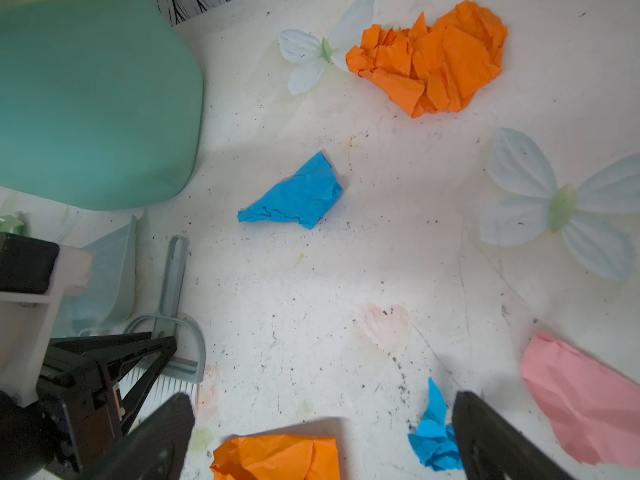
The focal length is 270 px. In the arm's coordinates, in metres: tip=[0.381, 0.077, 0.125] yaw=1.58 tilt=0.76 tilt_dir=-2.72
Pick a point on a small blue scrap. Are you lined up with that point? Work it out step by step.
Small blue scrap: at (435, 435)
Spot straight below the gripper: (375, 360)
Gap right in the image ≈ 0.038 m
Gap up in the image ≈ -0.036 m
Image right, in the arm's axes = (cos(yaw), sin(yaw)) = (cos(1.58), sin(1.58)) = (-0.009, 1.000)
Image up, in the arm's axes = (-sin(yaw), cos(yaw)) = (-1.000, -0.009)
Move = gap right * image right + gap up * image up = 0.038 * (-0.009, 1.000) + (-0.036) * (-1.000, -0.009) = (0.036, 0.038) m
Target = tip + move = (0.381, 0.077) + (0.036, 0.038) = (0.417, 0.115) m
Distance to move = sqrt(0.036^2 + 0.038^2) = 0.052 m
Lined up (within 0.02 m)? 0.052 >= 0.02, so no
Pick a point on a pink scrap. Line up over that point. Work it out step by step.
Pink scrap: at (611, 408)
Spot straight below the gripper: (375, 360)
Gap right in the image ≈ 0.133 m
Gap up in the image ≈ -0.018 m
Image right, in the arm's axes = (cos(yaw), sin(yaw)) = (cos(1.58), sin(1.58)) = (-0.009, 1.000)
Image up, in the arm's axes = (-sin(yaw), cos(yaw)) = (-1.000, -0.009)
Move = gap right * image right + gap up * image up = 0.133 * (-0.009, 1.000) + (-0.018) * (-1.000, -0.009) = (0.017, 0.133) m
Target = tip + move = (0.381, 0.077) + (0.017, 0.133) = (0.398, 0.210) m
Distance to move = sqrt(0.017^2 + 0.133^2) = 0.134 m
Lined up before moving (within 0.02 m)? 0.134 >= 0.02, so no
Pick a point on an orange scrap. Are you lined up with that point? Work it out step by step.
Orange scrap: at (279, 457)
Spot straight below the gripper: (375, 360)
Gap right in the image ≈ -0.073 m
Gap up in the image ≈ -0.065 m
Image right, in the arm's axes = (cos(yaw), sin(yaw)) = (cos(1.58), sin(1.58)) = (-0.009, 1.000)
Image up, in the arm's axes = (-sin(yaw), cos(yaw)) = (-1.000, -0.009)
Move = gap right * image right + gap up * image up = -0.073 * (-0.009, 1.000) + (-0.065) * (-1.000, -0.009) = (0.066, -0.072) m
Target = tip + move = (0.381, 0.077) + (0.066, -0.072) = (0.447, 0.005) m
Distance to move = sqrt(0.066^2 + (-0.072)^2) = 0.098 m
Lined up (within 0.02 m)? 0.098 >= 0.02, so no
